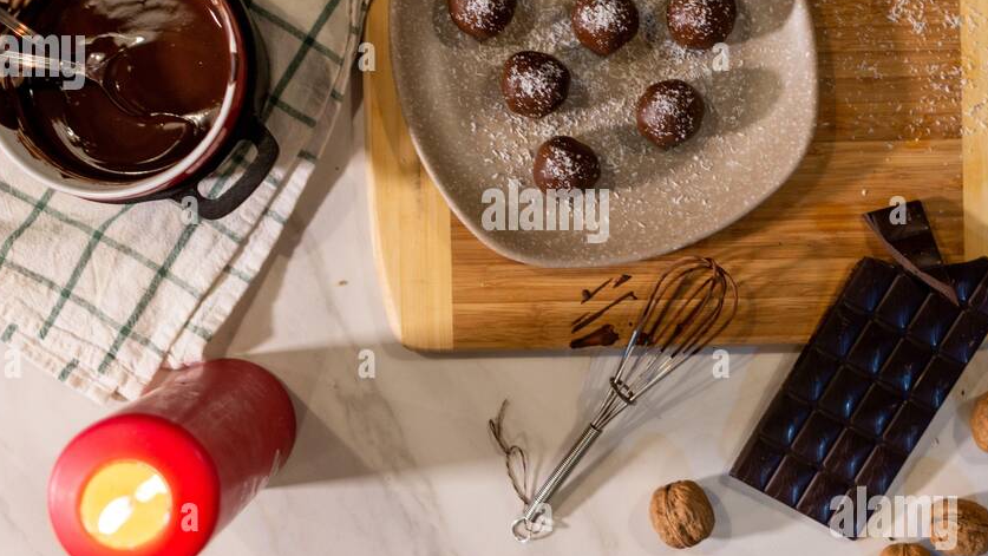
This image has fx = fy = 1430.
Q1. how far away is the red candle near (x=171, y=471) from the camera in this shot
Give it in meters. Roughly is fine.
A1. Looking through the camera, the red candle near (x=171, y=471) is about 0.66 meters away.

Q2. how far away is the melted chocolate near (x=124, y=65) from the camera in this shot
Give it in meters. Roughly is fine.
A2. Looking through the camera, the melted chocolate near (x=124, y=65) is about 0.70 meters away.

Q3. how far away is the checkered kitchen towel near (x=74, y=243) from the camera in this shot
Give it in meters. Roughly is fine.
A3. Looking through the camera, the checkered kitchen towel near (x=74, y=243) is about 0.76 meters away.

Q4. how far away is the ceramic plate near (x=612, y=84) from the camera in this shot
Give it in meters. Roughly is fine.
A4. Looking through the camera, the ceramic plate near (x=612, y=84) is about 0.75 meters away.

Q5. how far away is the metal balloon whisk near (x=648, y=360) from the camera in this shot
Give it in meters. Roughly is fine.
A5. Looking through the camera, the metal balloon whisk near (x=648, y=360) is about 0.78 meters away.

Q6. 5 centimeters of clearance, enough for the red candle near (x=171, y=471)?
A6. no

